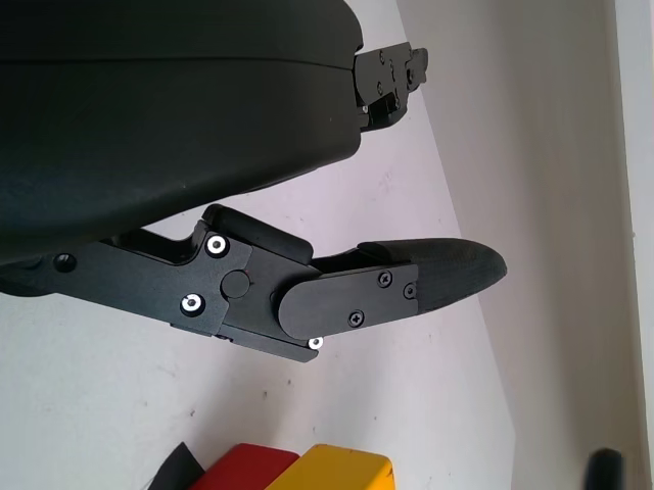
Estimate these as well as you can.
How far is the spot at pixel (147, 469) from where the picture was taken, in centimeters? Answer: 18.1 cm
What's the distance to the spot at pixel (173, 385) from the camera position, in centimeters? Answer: 19.7 cm
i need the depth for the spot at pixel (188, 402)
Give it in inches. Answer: 8.0 in
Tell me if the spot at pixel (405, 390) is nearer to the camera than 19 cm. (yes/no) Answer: no
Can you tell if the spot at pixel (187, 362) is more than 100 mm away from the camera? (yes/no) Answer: yes
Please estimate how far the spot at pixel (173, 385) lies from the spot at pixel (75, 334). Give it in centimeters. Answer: 5.6 cm
